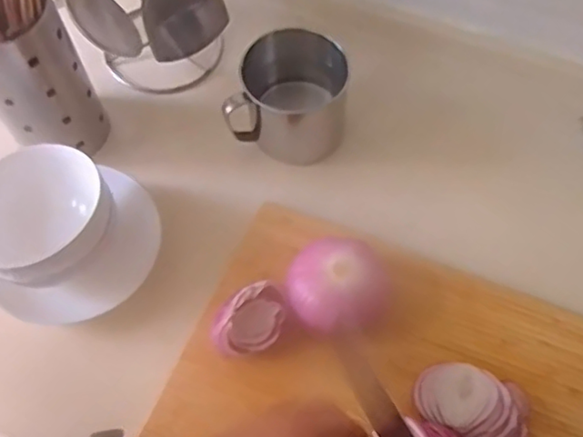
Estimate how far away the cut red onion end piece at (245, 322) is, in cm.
55.3
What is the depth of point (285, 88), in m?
0.614
